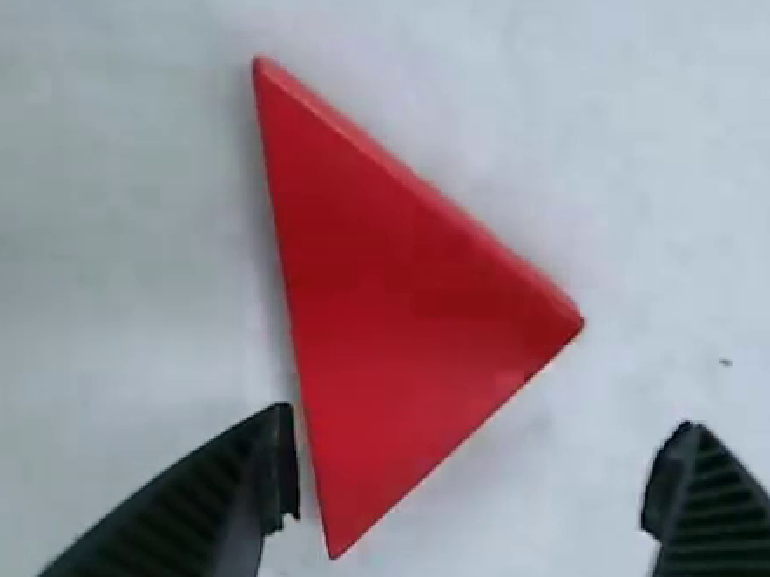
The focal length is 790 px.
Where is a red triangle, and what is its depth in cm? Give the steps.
Location: (401, 251)
Endpoints: (289, 308), (531, 268)
Apparent span = sqrt((531 - 289)^2 + (308 - 268)^2) = 245 px
True span: about 4.0 cm
Depth = focal length * true span / apparent span = 790 * 4.0 / 245 = 12.9 cm
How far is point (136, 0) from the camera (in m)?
0.12
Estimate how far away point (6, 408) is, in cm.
15.4
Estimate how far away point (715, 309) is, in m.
0.14
